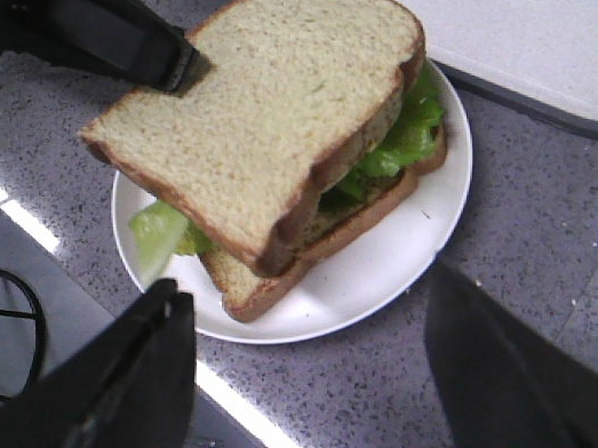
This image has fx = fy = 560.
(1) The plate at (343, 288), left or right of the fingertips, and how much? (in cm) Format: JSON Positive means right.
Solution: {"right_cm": 1.8}
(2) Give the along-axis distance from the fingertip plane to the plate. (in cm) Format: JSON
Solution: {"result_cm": 12.2}
